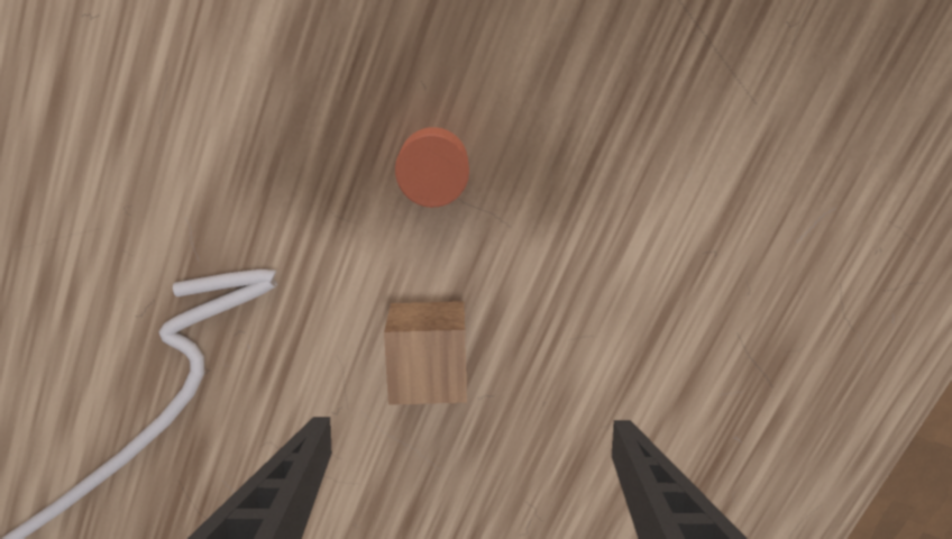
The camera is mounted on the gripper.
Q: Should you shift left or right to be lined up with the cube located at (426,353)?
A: Left
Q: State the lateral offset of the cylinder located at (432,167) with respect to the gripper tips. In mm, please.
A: 15 mm to the left
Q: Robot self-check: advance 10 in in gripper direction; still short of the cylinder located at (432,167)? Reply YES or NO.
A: NO
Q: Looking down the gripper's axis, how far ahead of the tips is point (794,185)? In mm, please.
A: 138 mm
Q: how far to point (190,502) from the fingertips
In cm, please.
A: 21.8 cm
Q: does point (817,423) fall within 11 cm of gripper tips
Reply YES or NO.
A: NO
